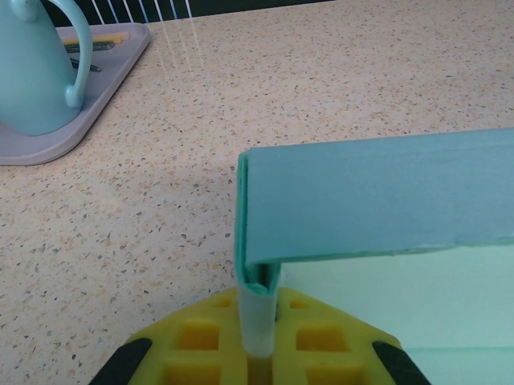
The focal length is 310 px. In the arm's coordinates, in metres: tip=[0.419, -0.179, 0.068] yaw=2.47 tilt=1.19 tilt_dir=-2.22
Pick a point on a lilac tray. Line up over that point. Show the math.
Lilac tray: pixel (20, 150)
Where the gripper would land: (261, 306)
Offset right in the image ≈ -0.193 m
Offset up in the image ≈ 0.146 m
Image right, in the arm's axes = (cos(yaw), sin(yaw)) = (cos(2.47), sin(2.47)) = (-0.783, 0.622)
Image up, in the arm's axes = (-sin(yaw), cos(yaw)) = (-0.622, -0.783)
Move = offset right * image right + offset up * image up = -0.193 * (-0.783, 0.622) + 0.146 * (-0.622, -0.783) = (0.060, -0.234) m
Goal = tip + move = (0.419, -0.179) + (0.060, -0.234) = (0.479, -0.413) m
Distance to move = sqrt(0.060^2 + (-0.234)^2) = 0.242 m
Lined up already (within 0.02 m)? 0.242 >= 0.02, so no
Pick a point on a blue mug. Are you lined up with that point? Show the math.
Blue mug: pixel (42, 94)
Where the gripper would land: (261, 306)
Offset right in the image ≈ -0.164 m
Offset up in the image ≈ 0.167 m
Image right, in the arm's axes = (cos(yaw), sin(yaw)) = (cos(2.47), sin(2.47)) = (-0.783, 0.622)
Image up, in the arm's axes = (-sin(yaw), cos(yaw)) = (-0.622, -0.783)
Move = offset right * image right + offset up * image up = -0.164 * (-0.783, 0.622) + 0.167 * (-0.622, -0.783) = (0.025, -0.233) m
Goal = tip + move = (0.419, -0.179) + (0.025, -0.233) = (0.444, -0.412) m
Distance to move = sqrt(0.025^2 + (-0.233)^2) = 0.234 m
Lined up (within 0.02 m)? 0.234 >= 0.02, so no
